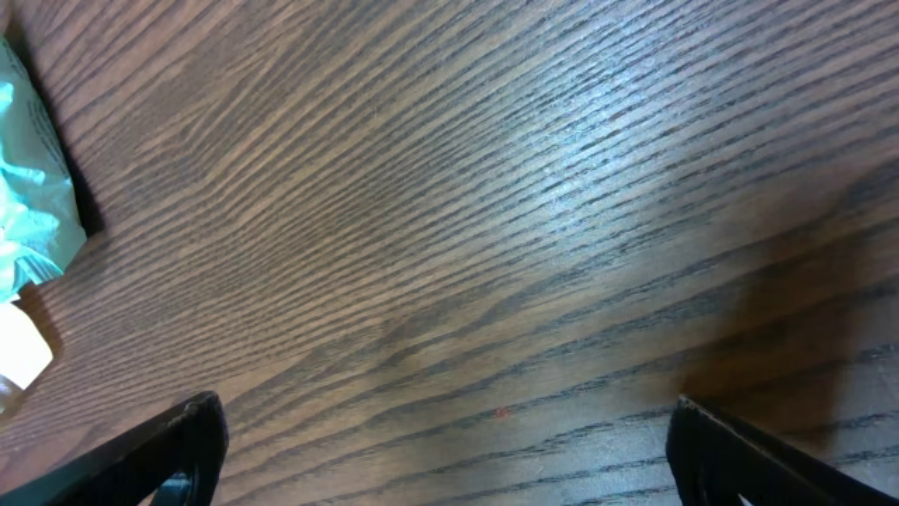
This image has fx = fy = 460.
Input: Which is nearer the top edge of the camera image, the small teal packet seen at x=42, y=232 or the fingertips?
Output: the small teal packet seen at x=42, y=232
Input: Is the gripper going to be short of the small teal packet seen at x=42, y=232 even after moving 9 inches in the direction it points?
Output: no
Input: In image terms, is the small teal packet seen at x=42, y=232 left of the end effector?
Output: yes
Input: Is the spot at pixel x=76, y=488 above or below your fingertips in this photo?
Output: below
